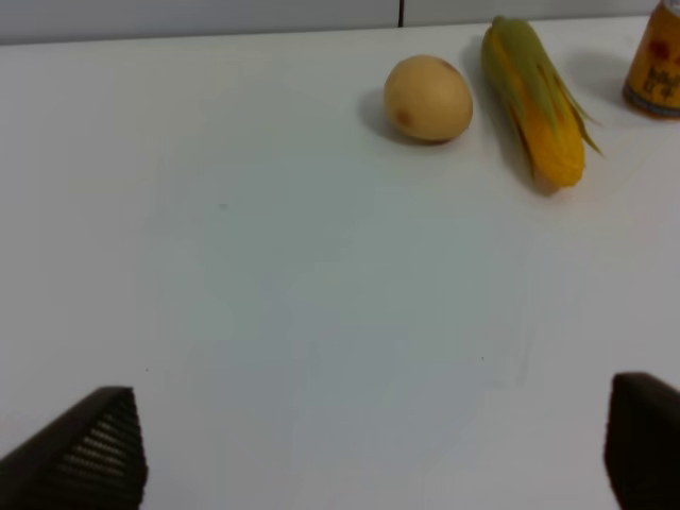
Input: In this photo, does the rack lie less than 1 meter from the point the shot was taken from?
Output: I can't tell, because I don't see any rack.
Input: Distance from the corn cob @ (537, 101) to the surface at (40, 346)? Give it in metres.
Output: 0.390 meters.
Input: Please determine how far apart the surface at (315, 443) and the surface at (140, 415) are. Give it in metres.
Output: 0.104 meters.
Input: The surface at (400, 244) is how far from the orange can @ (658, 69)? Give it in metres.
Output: 0.247 meters.
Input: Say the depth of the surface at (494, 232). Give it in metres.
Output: 0.466 meters.
